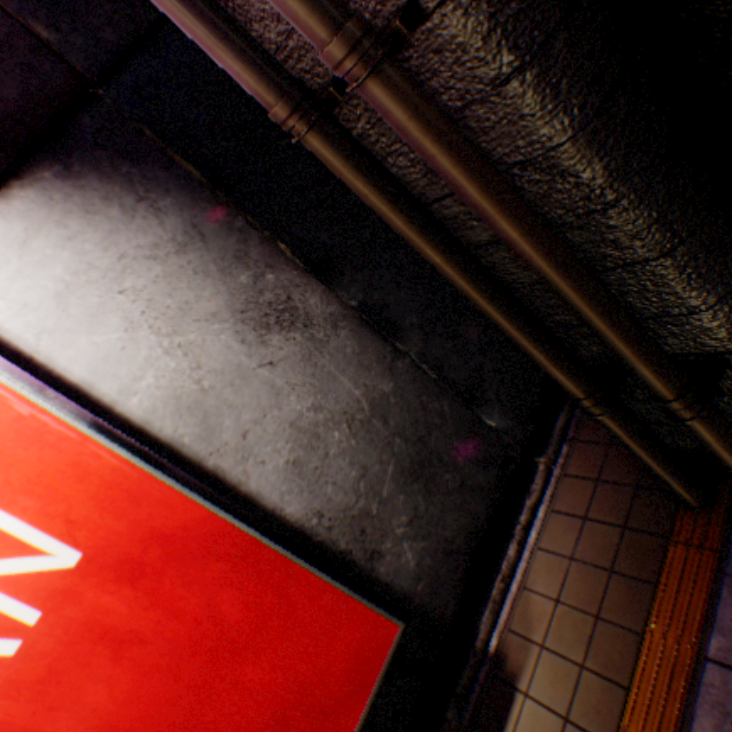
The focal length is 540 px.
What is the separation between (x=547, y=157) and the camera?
2479 mm

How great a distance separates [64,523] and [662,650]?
145 inches

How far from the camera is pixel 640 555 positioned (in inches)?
167

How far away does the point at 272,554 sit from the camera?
3.15m

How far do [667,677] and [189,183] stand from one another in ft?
14.5

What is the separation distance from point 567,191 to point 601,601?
310cm

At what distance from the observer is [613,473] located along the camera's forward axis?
4763 millimetres

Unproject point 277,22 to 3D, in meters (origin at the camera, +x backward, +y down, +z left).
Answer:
(-2.46, -1.68, 0.44)

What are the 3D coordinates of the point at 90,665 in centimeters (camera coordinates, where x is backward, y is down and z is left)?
(-263, 141, 133)

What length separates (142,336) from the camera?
3.41 m

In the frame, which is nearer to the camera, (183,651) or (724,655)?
(183,651)

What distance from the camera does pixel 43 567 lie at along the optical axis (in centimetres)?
252

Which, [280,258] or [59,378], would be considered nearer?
[59,378]

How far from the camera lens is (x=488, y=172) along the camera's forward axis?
92.0 inches

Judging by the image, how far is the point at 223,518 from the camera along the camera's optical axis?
2997 mm

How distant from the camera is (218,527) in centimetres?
298

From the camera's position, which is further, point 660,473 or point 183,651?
point 660,473

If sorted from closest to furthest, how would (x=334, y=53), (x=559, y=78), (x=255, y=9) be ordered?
(x=334, y=53)
(x=559, y=78)
(x=255, y=9)

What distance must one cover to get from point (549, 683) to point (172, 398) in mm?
3331

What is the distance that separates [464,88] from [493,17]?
313 mm

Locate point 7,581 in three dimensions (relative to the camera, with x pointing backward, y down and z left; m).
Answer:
(-2.44, 0.97, 1.64)

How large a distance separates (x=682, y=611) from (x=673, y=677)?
15.4 inches

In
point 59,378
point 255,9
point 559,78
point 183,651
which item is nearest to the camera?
point 559,78
